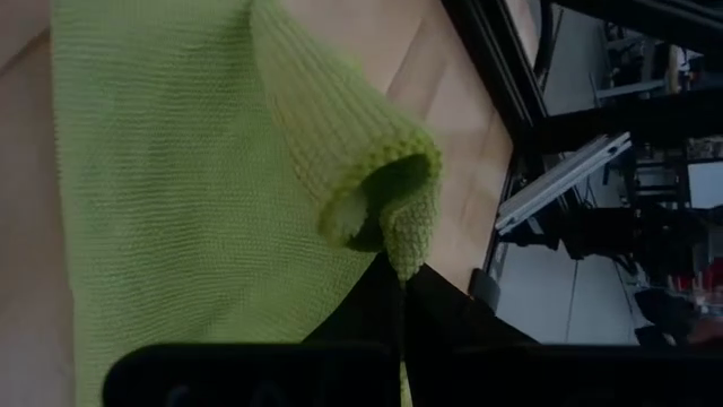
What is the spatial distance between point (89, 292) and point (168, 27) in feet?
0.337

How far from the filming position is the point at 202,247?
0.156 m

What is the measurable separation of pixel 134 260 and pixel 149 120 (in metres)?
0.054

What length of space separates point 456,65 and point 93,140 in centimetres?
28.8

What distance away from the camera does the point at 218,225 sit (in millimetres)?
161

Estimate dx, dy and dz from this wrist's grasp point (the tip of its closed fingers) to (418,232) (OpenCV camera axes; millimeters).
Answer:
(5, -12, -6)

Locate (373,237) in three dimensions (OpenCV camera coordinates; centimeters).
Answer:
(0.3, 0.9, 10.6)

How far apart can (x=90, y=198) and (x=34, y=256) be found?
24 millimetres

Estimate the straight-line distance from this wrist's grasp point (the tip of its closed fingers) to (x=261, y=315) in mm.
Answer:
96

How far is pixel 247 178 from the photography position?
0.168 metres

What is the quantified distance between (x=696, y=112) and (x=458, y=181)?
21.2 centimetres

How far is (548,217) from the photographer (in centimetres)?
50.2

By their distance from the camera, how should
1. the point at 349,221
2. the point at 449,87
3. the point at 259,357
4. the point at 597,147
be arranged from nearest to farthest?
the point at 259,357, the point at 349,221, the point at 449,87, the point at 597,147

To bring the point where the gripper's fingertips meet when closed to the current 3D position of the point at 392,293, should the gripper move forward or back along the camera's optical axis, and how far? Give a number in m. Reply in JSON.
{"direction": "back", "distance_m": 0.033}

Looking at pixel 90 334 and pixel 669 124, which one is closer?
pixel 90 334

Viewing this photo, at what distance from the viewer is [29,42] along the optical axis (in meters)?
0.118

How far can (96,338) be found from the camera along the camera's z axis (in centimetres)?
12.8

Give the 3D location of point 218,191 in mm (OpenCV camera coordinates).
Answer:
(-64, -7, 160)

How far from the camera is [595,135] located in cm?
36.5

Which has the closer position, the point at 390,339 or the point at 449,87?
the point at 390,339

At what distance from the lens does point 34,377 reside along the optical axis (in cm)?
12.0

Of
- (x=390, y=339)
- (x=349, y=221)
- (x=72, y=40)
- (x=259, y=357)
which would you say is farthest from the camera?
(x=72, y=40)

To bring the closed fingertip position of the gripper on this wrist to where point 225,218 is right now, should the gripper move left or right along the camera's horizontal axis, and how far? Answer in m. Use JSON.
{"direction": "left", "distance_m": 0.072}

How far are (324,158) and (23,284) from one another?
109 millimetres

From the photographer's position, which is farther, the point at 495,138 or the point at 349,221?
the point at 495,138

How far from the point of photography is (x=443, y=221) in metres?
0.310

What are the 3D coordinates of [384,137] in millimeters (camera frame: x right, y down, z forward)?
(5, -18, 93)
